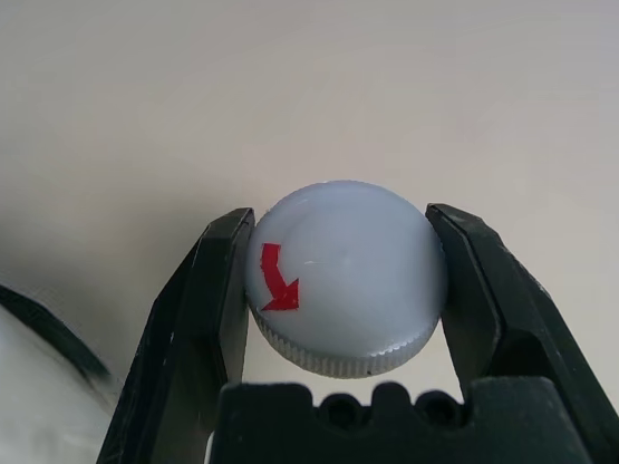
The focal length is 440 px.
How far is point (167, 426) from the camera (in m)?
0.07
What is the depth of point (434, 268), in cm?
10.7
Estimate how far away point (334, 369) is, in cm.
10.0
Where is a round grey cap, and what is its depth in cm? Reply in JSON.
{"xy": [344, 276], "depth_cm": 10.1}
